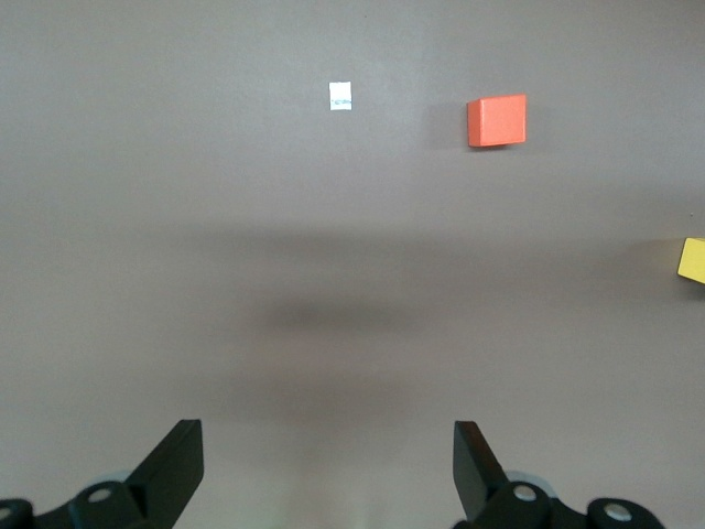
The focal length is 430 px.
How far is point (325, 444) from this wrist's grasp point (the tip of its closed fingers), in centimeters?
48.4

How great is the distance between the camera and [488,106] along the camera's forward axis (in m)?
0.447

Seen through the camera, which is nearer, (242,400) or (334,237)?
(334,237)

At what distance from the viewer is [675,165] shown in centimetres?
51.8

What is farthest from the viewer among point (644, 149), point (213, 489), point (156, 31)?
point (213, 489)

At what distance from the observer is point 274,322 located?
55.5cm

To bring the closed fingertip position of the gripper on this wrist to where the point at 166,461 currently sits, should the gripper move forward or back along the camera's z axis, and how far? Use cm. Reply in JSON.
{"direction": "back", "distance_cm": 4.2}

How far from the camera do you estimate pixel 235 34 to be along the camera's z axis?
46.3 cm

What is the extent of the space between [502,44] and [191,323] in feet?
1.649

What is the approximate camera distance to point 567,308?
0.564m

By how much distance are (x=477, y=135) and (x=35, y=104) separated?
1.620ft

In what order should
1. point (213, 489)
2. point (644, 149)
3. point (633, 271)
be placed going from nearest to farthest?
point (644, 149) → point (633, 271) → point (213, 489)

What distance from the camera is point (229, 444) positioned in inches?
23.77

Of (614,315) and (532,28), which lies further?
(614,315)

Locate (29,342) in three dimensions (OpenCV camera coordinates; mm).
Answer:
(-426, 95, 552)

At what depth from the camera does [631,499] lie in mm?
653

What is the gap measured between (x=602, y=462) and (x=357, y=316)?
437 mm

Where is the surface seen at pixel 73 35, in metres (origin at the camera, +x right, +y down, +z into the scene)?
(-0.306, -0.253, 0.458)

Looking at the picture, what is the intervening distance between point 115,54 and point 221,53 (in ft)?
0.383

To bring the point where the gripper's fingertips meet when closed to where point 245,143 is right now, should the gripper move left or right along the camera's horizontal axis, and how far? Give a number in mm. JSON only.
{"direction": "left", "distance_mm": 118}

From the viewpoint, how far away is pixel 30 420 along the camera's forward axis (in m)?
0.583

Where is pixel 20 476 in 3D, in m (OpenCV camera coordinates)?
(-0.480, 0.296, 0.607)

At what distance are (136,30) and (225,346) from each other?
1.251 ft

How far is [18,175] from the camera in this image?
495mm

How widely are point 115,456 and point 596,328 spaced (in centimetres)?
69.5

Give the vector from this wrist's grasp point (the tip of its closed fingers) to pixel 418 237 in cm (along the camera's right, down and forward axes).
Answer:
(8.7, -10.2, 36.7)

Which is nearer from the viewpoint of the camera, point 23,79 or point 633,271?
point 23,79
